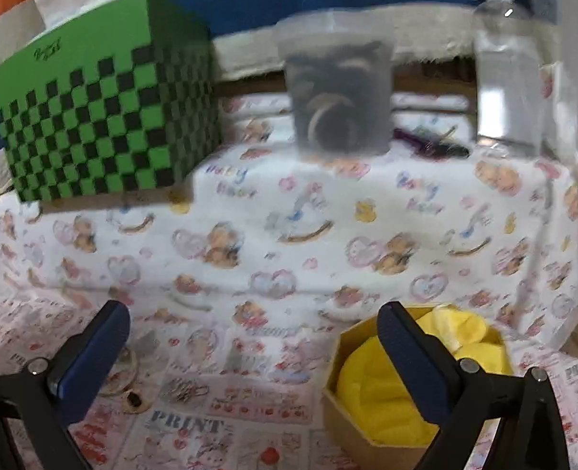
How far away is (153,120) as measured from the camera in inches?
6.01

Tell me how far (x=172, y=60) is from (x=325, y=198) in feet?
0.46

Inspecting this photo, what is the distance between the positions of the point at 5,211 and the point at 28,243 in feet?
0.17

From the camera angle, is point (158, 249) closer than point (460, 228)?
No

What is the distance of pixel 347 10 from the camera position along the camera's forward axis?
0.681 ft

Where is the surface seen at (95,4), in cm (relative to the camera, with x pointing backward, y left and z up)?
(-16.2, 17.3, 21.5)

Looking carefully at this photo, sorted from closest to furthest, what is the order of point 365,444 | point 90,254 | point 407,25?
point 365,444, point 407,25, point 90,254

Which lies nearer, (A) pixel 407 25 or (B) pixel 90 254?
(A) pixel 407 25

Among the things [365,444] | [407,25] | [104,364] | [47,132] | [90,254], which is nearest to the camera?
[104,364]

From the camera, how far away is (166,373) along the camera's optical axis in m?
0.20

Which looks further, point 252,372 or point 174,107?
point 252,372

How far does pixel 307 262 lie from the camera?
0.722 ft

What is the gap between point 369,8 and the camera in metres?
0.20

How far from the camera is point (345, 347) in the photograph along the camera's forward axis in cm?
19.2

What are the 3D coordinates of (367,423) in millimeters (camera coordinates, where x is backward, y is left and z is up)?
(-134, -46, -104)

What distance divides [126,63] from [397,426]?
10.24 inches

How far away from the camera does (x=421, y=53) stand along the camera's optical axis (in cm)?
20.8

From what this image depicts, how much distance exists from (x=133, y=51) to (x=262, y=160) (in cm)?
11.6

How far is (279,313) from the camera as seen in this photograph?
9.65 inches

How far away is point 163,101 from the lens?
0.491 feet

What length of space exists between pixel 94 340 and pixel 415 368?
0.326 ft

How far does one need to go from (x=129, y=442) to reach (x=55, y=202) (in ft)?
0.70

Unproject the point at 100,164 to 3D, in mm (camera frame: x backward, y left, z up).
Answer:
(-166, 128, 48)
